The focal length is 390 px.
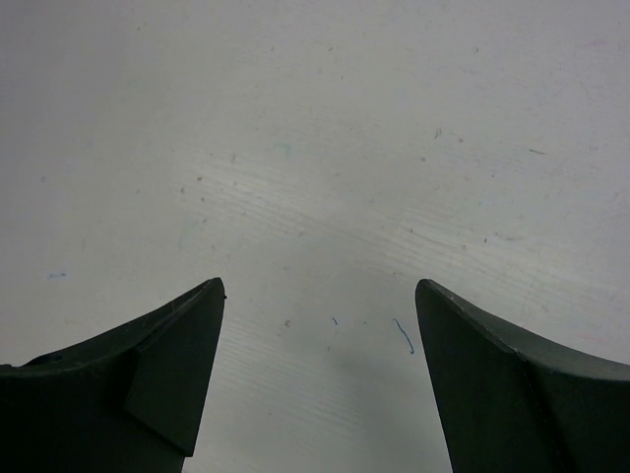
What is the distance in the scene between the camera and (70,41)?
12.72 inches

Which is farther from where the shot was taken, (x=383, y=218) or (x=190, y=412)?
(x=383, y=218)

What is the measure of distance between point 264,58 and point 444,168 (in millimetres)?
157

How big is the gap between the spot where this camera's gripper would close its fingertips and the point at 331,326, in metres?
0.108

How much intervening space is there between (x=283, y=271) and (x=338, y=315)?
0.153 feet

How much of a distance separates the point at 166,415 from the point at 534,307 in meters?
0.215

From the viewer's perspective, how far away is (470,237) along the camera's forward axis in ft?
0.802

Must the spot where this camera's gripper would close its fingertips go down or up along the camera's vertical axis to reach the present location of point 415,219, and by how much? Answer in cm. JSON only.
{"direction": "up", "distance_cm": 3.3}

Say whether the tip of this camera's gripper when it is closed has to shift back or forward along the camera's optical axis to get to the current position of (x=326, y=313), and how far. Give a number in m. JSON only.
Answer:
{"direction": "forward", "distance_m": 0.103}

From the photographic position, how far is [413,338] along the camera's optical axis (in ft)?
0.790

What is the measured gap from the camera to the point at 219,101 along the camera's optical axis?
290 millimetres

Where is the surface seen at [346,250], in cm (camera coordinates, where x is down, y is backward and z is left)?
(0.5, -25.6, -1.6)

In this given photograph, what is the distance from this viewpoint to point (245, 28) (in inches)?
11.65

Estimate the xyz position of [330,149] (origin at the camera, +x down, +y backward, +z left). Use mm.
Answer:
(-65, -269, -5)

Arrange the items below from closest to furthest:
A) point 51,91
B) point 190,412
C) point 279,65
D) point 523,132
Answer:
1. point 190,412
2. point 523,132
3. point 279,65
4. point 51,91

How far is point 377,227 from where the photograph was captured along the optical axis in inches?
10.05

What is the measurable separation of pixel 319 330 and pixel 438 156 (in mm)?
139

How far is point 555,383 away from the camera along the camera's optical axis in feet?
0.199

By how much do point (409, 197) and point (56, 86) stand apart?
0.303m

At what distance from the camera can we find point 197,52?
0.300m

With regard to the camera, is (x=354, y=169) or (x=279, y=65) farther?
(x=279, y=65)

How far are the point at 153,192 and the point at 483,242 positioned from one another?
235 mm

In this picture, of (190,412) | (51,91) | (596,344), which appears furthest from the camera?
(51,91)

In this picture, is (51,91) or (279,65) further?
(51,91)

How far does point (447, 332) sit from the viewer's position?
0.372ft

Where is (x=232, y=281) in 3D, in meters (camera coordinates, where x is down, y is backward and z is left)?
(0.026, -0.266, 0.062)

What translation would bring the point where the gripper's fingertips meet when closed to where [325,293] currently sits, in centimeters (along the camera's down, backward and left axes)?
(1.5, -10.5, -0.3)
